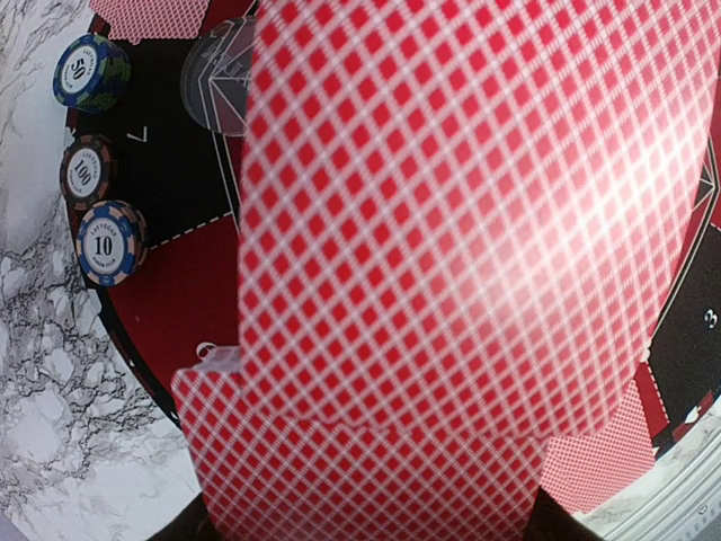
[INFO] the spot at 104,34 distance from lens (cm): 15.2
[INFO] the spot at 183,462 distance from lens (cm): 19.9
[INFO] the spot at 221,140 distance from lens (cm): 16.4
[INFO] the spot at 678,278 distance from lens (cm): 17.0
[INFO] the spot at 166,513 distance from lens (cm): 20.8
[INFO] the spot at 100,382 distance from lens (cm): 19.1
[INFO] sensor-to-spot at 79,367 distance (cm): 19.0
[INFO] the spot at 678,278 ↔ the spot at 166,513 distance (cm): 36.5
